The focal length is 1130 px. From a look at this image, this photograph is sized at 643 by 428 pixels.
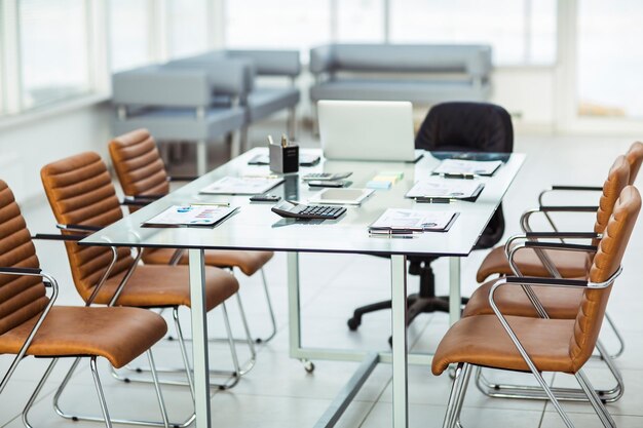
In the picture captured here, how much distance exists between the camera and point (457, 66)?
10922 mm

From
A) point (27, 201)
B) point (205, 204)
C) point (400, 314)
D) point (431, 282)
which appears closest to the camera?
point (400, 314)

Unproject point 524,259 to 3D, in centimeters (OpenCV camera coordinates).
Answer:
(82, 18, 457)

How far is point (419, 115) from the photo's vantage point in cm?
1105

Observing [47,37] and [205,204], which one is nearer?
[205,204]

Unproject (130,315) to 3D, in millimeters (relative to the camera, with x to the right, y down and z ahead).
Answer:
(-664, 354, 3951)

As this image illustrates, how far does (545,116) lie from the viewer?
11.2 meters

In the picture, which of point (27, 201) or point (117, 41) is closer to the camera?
point (27, 201)

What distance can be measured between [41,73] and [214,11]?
3.64 metres

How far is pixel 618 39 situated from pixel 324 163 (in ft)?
22.3

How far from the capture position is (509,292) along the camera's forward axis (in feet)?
13.7

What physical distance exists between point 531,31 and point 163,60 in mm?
3668

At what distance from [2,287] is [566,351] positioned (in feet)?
6.14

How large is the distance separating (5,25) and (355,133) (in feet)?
12.7

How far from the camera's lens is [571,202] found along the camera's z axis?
7895 mm

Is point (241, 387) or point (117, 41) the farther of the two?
point (117, 41)

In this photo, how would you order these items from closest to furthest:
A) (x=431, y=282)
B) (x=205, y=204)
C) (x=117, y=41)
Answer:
(x=205, y=204) → (x=431, y=282) → (x=117, y=41)

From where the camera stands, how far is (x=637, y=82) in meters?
11.0

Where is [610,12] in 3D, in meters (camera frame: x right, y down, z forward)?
(2.81, -1.95, 11.01)

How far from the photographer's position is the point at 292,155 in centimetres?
487

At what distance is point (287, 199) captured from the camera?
4.34 meters

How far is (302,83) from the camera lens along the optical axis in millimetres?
11945

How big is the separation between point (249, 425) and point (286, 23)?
8389mm
